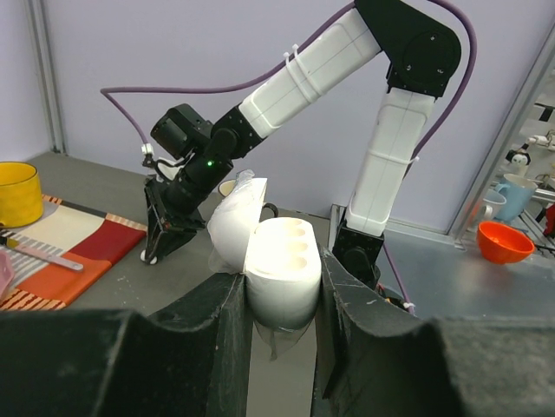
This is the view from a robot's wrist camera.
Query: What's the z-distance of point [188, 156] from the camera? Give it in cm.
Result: 50.6cm.
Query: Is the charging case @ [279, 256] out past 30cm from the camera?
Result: No.
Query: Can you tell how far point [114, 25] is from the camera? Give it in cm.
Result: 72.5cm.
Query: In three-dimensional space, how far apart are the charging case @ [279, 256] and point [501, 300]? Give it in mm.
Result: 689mm.
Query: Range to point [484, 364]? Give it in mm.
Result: 30mm.
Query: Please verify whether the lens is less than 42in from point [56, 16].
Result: Yes.
